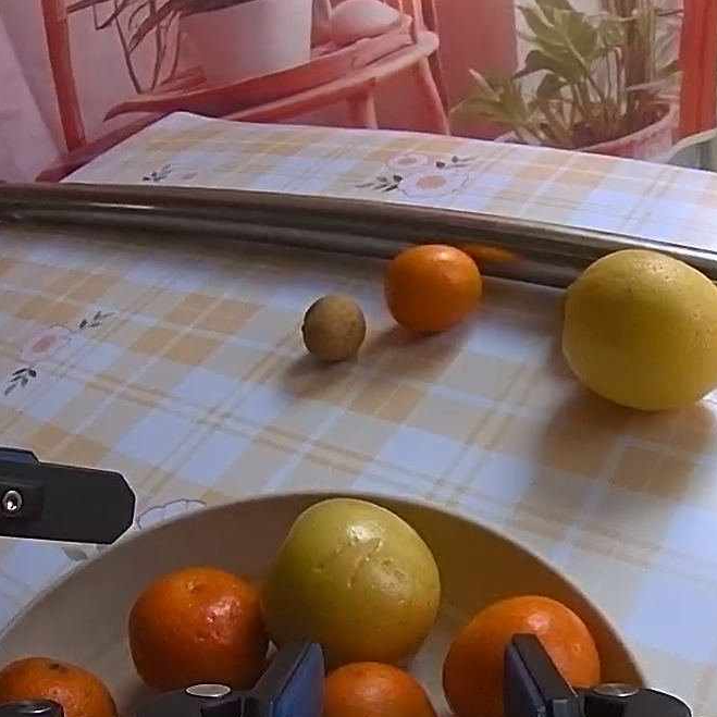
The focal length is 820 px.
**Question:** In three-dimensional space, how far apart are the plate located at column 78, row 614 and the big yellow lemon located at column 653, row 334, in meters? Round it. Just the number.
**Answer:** 0.20

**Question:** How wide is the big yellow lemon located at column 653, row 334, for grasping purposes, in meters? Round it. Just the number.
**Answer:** 0.06

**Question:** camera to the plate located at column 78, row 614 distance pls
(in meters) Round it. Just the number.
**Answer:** 0.23

